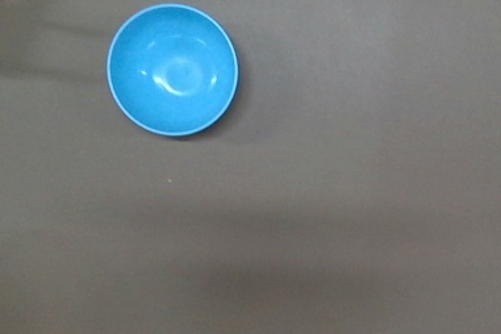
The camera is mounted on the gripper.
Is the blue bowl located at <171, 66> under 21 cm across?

Yes.

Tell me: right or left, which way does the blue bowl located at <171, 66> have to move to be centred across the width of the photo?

Right.

